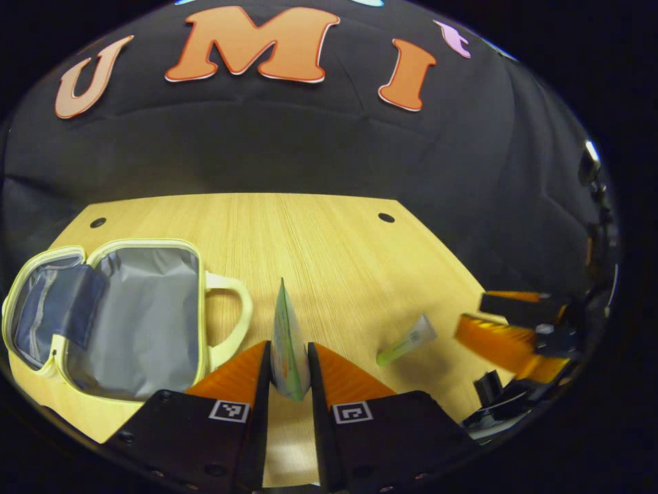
### I'd like to know which is nearer the camera: the open suitcase near (127, 319) or the surface at (266, 359).
Should be the surface at (266, 359).

### Find the depth of the large tube near (288, 344). Report lengths in mm.
Depth: 113 millimetres.

### Which lies at a shorter distance from the camera: the surface at (298, 183) or the surface at (173, 252)?
The surface at (173, 252) is the nearer one.

### Tell me the distance from the viewpoint to the surface at (369, 381). Report lengths in mm.
89 millimetres from the camera.

### From where this photo was taken, how far away is the surface at (310, 120) (mm)?
I'd estimate 470 millimetres.

### is the surface at (176, 293) closer than 500 millimetres to the camera
Reply YES or NO.
YES

### What is the distance between the camera and the surface at (325, 140) (mm)?
Estimated at 529 millimetres.

### The open suitcase near (127, 319) to the large tube near (288, 344), how far (mm)?
Looks like 310 millimetres.

